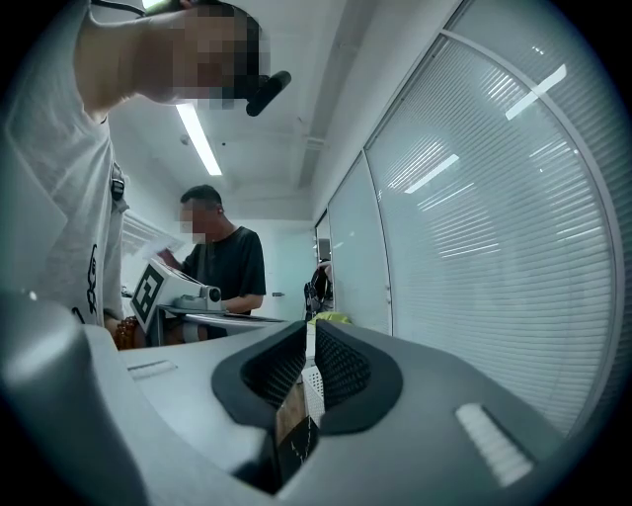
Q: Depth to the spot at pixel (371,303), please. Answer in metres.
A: Maybe 1.146 metres.
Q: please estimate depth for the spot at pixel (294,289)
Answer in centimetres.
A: Looks like 278.9 centimetres.
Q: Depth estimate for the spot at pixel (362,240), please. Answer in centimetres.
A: 131.0 centimetres.
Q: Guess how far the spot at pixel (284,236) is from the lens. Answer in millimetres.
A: Looks like 2976 millimetres.
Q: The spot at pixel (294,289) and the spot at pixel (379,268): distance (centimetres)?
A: Somewhere around 202.1 centimetres.
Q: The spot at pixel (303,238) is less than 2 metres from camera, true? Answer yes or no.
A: No.
